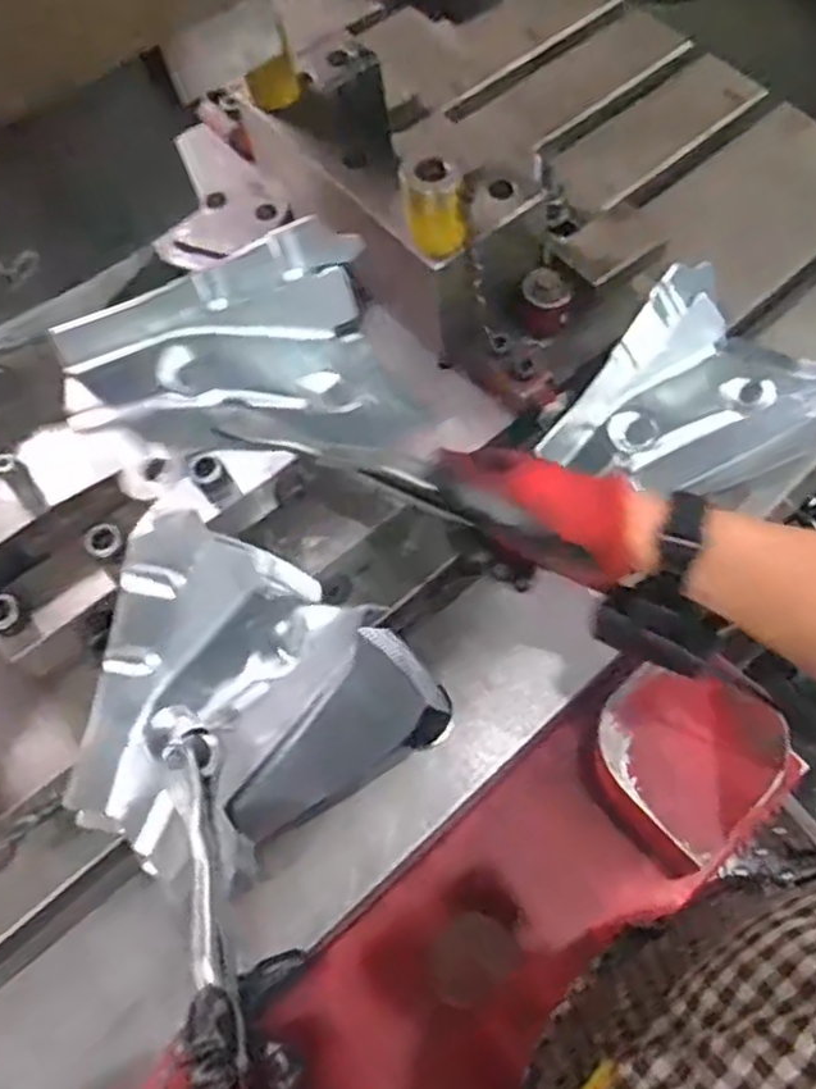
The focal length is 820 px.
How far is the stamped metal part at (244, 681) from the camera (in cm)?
50.2
